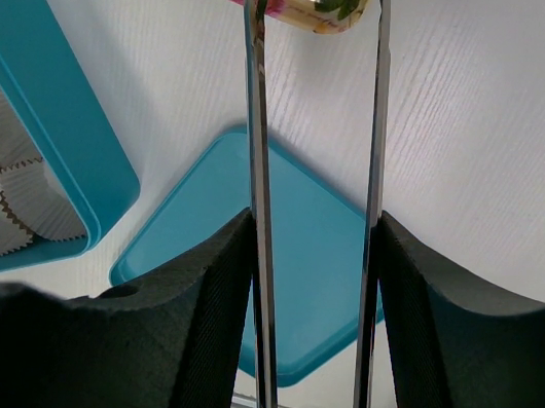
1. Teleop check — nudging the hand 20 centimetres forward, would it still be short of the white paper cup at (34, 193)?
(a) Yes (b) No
b
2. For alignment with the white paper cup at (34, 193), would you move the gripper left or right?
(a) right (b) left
b
